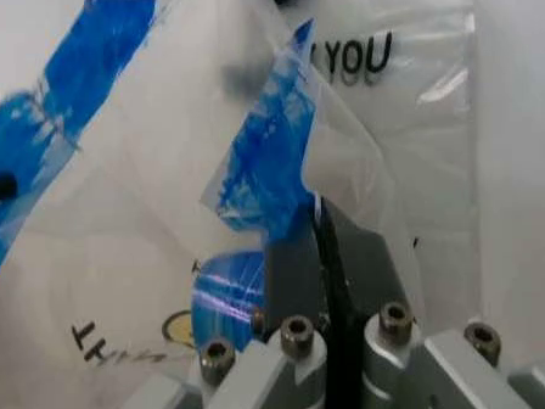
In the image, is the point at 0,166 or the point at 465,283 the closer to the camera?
the point at 0,166

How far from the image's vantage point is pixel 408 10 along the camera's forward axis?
0.350m

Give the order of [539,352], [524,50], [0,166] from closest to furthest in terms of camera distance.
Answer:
[0,166] → [524,50] → [539,352]

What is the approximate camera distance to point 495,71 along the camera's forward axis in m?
0.359

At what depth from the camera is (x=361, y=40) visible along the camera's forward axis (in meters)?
0.371

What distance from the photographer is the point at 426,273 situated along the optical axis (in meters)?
0.418

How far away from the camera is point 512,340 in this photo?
17.51 inches

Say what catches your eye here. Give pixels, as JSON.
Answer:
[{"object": "blue tape", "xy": [267, 160]}]

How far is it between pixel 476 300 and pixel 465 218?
0.082 metres

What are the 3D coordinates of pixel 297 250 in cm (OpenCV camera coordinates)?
(0.7, 1.0, 11.4)

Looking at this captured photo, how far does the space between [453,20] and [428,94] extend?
50 mm

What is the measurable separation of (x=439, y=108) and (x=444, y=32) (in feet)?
0.165

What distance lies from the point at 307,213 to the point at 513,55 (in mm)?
316

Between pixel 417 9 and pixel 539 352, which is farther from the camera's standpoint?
pixel 539 352

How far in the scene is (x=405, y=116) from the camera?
14.81 inches

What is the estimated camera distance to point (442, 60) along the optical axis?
0.348 meters

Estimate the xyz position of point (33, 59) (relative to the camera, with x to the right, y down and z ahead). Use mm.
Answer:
(-342, -156, 568)

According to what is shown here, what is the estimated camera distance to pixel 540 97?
1.159 feet
